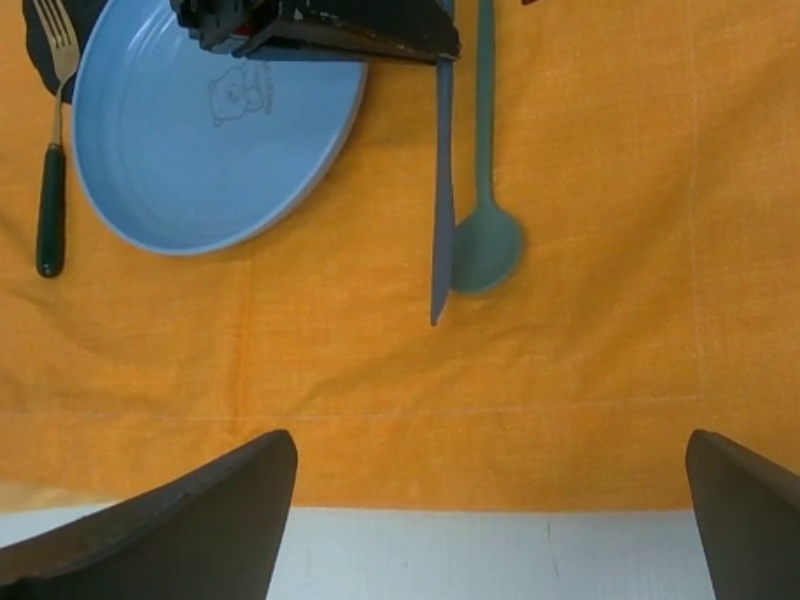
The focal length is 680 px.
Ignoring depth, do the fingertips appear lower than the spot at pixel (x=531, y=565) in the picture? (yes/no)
No.
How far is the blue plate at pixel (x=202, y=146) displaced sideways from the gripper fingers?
Left: 0.164m.
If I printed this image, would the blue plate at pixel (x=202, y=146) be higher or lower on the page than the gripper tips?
Higher.
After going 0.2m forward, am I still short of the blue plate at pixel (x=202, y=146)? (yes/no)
Yes.
